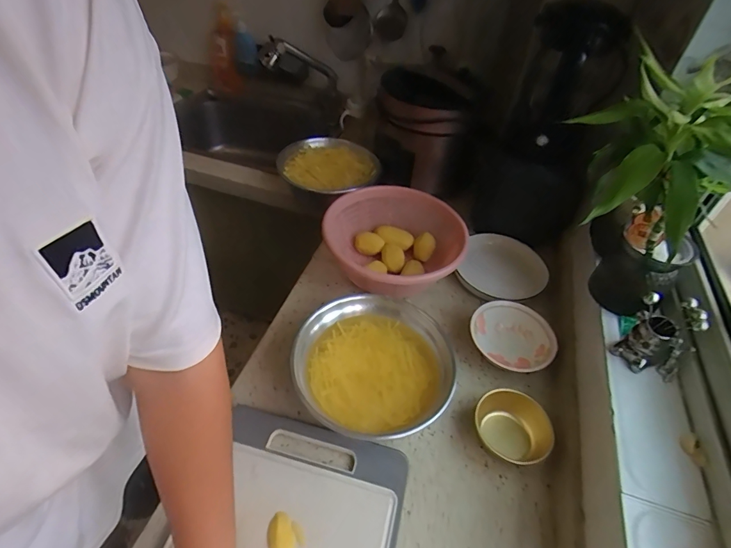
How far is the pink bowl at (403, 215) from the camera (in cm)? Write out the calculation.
Opposite edges: (322, 237), (469, 237)
Physical span ≈ 30.7 cm
Span in pixels = 469 - 322 = 147 px
Focal length ≈ 410 px
Distance from the camera = focal length · physical span / span in pixels = 410 · 30.7 / 147 = 85.6 cm
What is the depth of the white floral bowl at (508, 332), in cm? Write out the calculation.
Opposite edges: (471, 337), (556, 338)
Physical span ≈ 15.8 cm
Span in pixels = √((556 - 471)² + (338 - 337)²) = 85 px
Distance from the camera = focal length · physical span / span in pixels = 410 · 15.8 / 85 = 76.2 cm
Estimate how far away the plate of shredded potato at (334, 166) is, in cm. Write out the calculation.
Opposite edges: (276, 162), (380, 170)
Physical span ≈ 26.0 cm
Span in pixels = √((380 - 276)² + (170 - 162)²) = 104 px
Distance from the camera = focal length · physical span / span in pixels = 410 · 26.0 / 104 = 102.5 cm
